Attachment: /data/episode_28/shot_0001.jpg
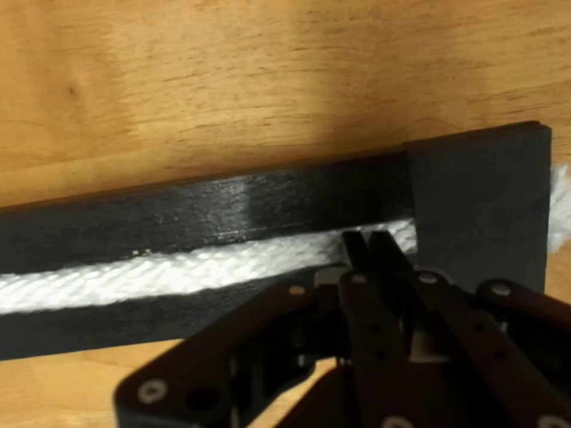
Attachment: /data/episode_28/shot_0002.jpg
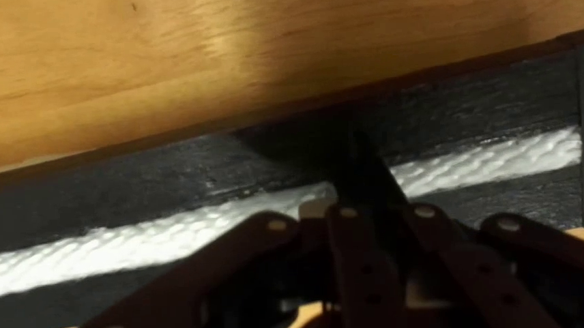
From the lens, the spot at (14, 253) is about 0.19 m away.
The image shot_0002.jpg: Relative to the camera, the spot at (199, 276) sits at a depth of 0.10 m.
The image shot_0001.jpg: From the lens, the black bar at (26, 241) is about 0.18 m away.
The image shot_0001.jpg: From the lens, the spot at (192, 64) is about 0.21 m away.
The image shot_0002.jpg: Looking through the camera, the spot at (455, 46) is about 0.21 m away.
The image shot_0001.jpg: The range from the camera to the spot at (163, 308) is 0.18 m.
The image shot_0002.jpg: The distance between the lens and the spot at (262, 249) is 0.11 m.
